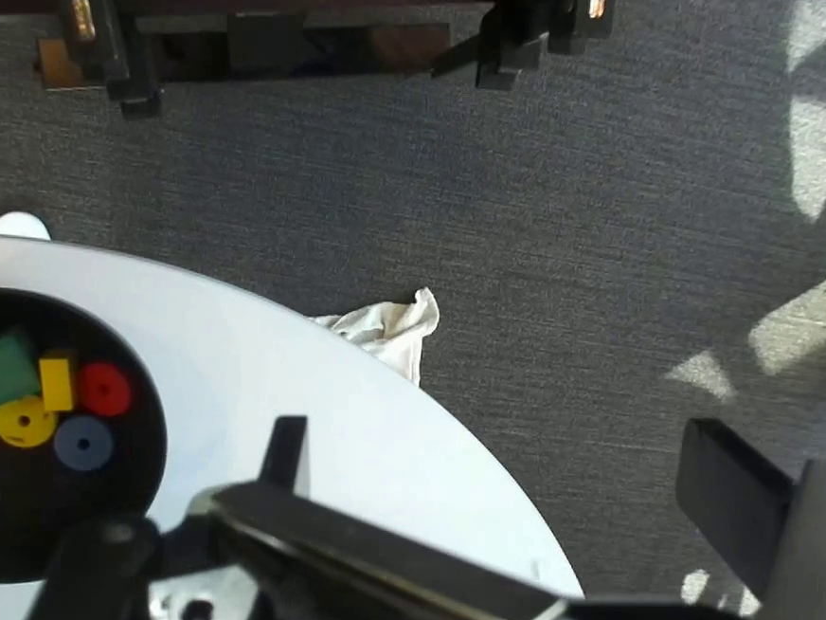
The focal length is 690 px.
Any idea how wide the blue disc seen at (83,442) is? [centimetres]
3.5 cm.

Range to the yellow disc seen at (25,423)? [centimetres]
42.6 cm.

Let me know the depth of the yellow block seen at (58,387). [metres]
0.405 m.

